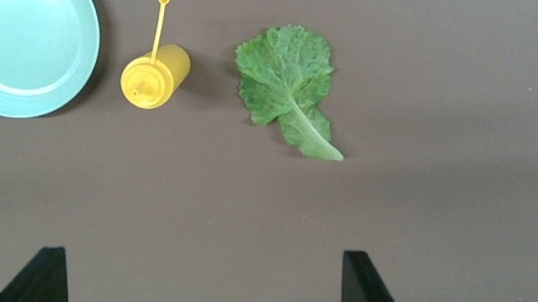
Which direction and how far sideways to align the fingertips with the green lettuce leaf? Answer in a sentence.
The lateral shift required before the jaws line up with the green lettuce leaf is 6.4 cm right.

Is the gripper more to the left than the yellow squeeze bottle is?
No

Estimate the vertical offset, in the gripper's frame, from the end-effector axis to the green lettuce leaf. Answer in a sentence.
According to the wrist camera, the green lettuce leaf sits relative to the claw's center line at 4.5 cm up.

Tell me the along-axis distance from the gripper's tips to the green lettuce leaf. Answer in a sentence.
The remaining forward travel before the fingers are even with the green lettuce leaf is 38.6 cm.

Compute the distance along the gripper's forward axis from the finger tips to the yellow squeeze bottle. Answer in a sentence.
In the gripper's forward direction, the gap from the tips to the yellow squeeze bottle measures 25.4 cm.

